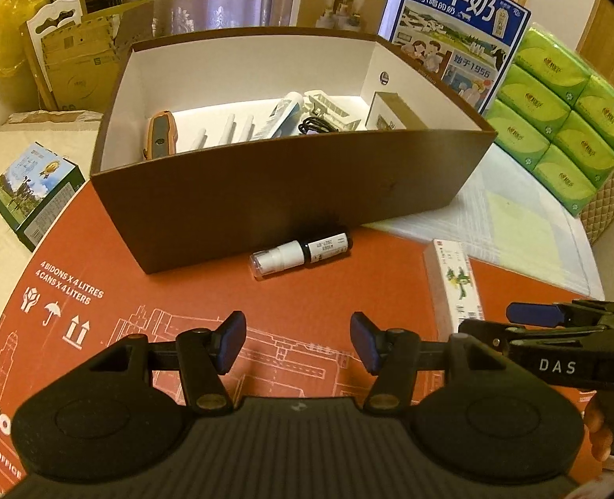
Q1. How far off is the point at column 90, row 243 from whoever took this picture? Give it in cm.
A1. 23 centimetres

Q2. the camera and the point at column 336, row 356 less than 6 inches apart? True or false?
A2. false

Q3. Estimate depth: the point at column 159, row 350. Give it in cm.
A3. 9 centimetres

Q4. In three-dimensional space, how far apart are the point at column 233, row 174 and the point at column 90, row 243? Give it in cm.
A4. 18 centimetres

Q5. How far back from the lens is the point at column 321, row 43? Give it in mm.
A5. 329 millimetres

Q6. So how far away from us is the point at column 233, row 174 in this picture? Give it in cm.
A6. 17 centimetres

